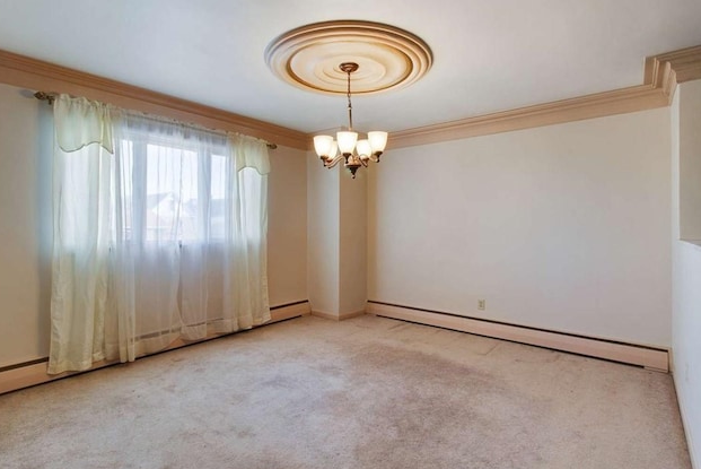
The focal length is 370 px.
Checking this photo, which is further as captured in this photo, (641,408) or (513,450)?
(641,408)

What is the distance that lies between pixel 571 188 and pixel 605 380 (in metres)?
1.81

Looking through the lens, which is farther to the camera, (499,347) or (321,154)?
(499,347)

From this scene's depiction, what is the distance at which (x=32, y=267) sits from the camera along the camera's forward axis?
2922 mm

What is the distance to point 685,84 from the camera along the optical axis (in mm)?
2743

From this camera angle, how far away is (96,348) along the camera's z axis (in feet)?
10.4

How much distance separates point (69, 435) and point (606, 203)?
15.1ft

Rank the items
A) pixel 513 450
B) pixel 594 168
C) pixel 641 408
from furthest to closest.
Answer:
pixel 594 168, pixel 641 408, pixel 513 450

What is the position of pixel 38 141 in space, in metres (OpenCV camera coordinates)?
(-2.48, -0.74, 2.94)

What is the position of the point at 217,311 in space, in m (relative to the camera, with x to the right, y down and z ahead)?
(-1.50, 0.87, 4.18)

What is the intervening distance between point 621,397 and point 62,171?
4.64m

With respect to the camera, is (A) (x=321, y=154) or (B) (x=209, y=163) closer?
(A) (x=321, y=154)

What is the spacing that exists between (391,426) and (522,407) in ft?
3.18

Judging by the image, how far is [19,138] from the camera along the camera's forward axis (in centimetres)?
285

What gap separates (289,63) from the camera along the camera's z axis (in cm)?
279

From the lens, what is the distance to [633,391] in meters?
2.81

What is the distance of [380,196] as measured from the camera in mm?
5250

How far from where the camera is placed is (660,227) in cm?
331

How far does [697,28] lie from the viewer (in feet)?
7.66

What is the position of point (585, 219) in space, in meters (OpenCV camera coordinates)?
(2.33, -0.15, 3.66)

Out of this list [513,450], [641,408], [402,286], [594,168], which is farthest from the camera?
[402,286]

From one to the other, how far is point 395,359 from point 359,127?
2862 mm

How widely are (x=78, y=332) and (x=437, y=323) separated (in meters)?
3.73
